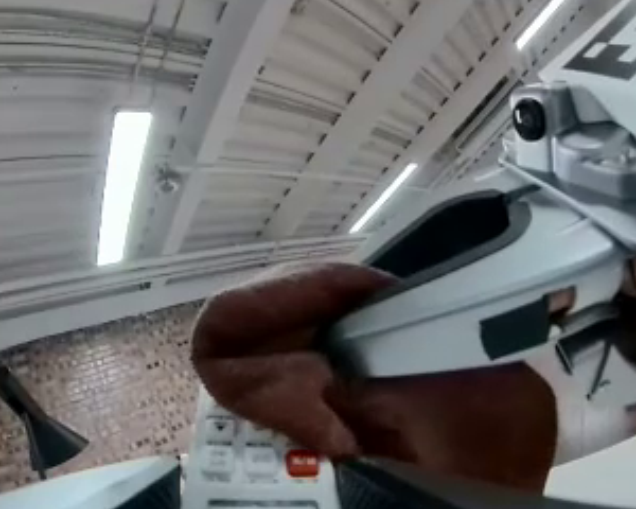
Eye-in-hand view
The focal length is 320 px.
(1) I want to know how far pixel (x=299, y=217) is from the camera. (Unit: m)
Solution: about 3.779 m
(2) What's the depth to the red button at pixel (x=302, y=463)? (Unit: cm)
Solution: about 9.0 cm
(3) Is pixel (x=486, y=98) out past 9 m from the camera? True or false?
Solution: false
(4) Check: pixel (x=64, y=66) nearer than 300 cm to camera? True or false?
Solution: true
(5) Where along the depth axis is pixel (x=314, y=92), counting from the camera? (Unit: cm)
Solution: about 274.7 cm
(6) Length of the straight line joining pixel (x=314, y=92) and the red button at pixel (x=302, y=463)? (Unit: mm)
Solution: about 3044 mm
